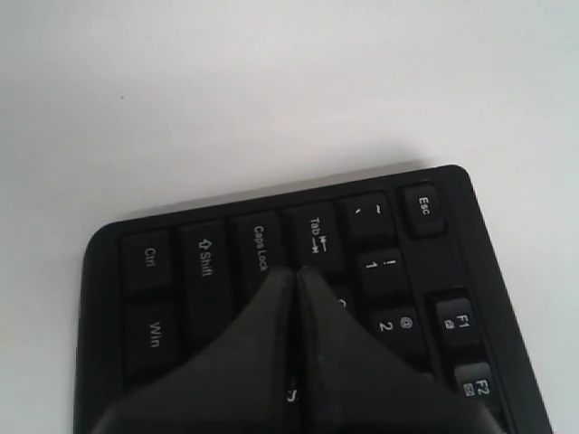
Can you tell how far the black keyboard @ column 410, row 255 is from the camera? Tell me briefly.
Approximately 14.9 centimetres.

